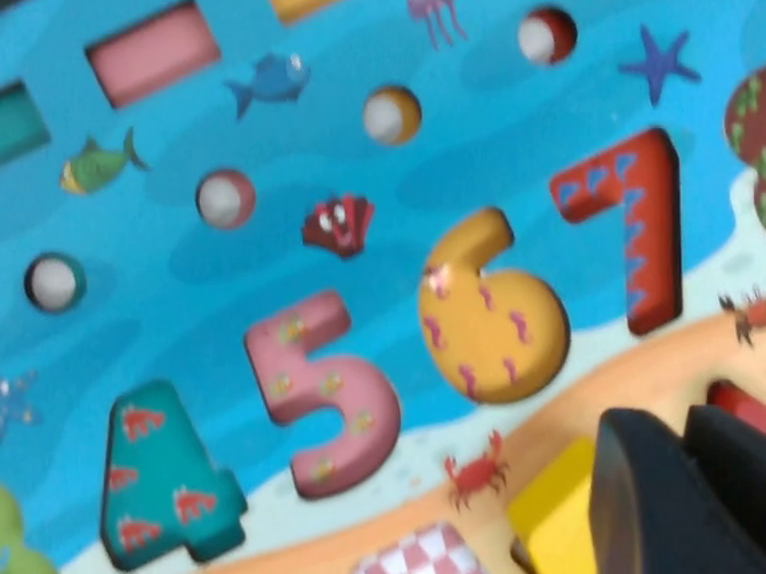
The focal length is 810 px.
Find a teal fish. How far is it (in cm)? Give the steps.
Pixel: (95, 167)
Edge pixels: (62, 177), (133, 148)
Size in pixels = sqrt((133 - 62)**2 + (177 - 148)**2) = 77 px
Real size ~ 1.7 cm
Distance from the camera = focal length * real size / size in pixels = 810 * 1.7 / 77 = 17.9 cm
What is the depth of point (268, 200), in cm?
18.1
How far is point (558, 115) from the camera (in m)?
0.185
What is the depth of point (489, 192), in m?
0.182
